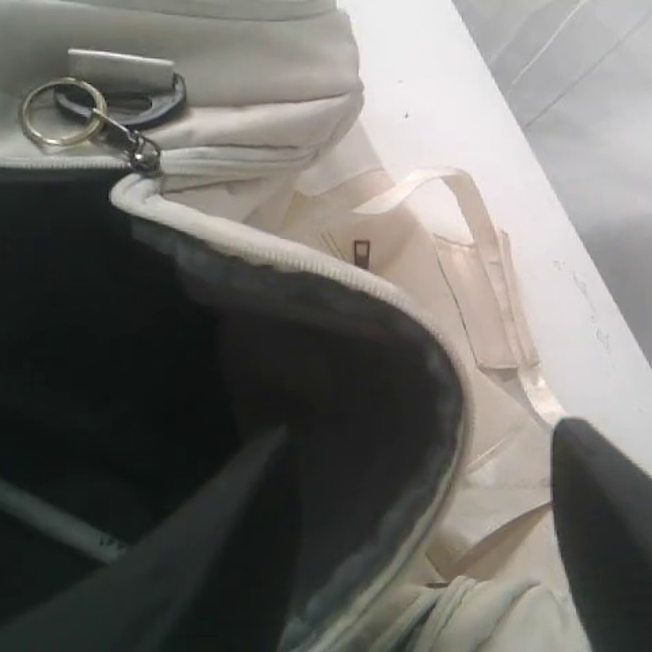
1. how far forward must the claw go to be level with the bag seen at (226, 414)
Options: 14.9 inches | 26.2 inches | 8.4 inches | 4.8 inches
8.4 inches
2. Estimate how far the bag seen at (226, 414) sits to the left or right of the gripper tips.
Options: right 3.9 inches | left 3.9 inches
left 3.9 inches
